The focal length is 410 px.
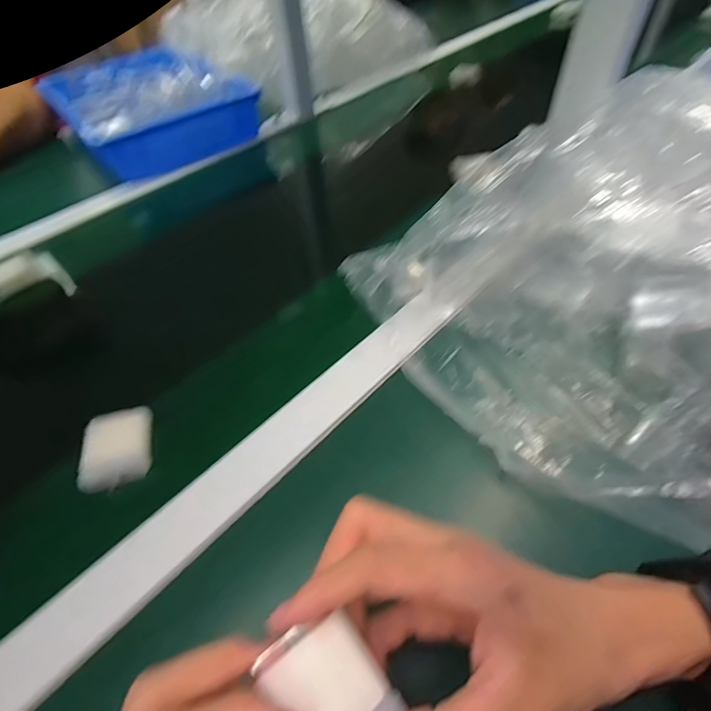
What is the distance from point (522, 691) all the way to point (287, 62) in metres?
0.739

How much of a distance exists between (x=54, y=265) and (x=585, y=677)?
23.16 inches

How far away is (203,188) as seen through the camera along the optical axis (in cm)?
59.6

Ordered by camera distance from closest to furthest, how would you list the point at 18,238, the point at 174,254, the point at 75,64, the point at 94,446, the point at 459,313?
the point at 94,446 < the point at 459,313 < the point at 18,238 < the point at 174,254 < the point at 75,64

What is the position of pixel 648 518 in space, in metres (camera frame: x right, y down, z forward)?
(0.180, 0.100, 0.250)

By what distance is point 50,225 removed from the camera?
0.503 meters

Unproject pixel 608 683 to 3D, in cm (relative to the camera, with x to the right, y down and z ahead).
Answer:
(9.9, 12.8, 15.9)

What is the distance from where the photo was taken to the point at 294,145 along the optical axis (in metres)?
0.700

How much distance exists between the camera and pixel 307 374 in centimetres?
64.9

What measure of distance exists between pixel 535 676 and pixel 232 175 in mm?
660

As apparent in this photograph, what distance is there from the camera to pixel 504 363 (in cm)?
33.1

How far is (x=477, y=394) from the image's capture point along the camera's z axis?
314mm

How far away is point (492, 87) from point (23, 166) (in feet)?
3.668

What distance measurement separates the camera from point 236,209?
2.078 feet

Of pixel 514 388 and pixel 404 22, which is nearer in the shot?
pixel 514 388

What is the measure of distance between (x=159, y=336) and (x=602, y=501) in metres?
0.523

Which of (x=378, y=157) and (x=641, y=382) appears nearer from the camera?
(x=641, y=382)

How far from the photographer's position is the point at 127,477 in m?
0.284

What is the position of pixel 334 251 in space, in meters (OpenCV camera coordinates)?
(-0.042, -0.205, 0.810)

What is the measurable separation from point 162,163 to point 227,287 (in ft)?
0.619

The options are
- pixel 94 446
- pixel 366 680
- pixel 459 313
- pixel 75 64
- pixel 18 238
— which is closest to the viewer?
pixel 366 680

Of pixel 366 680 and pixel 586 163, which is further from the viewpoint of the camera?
pixel 586 163

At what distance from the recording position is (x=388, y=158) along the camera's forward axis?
1.422 m
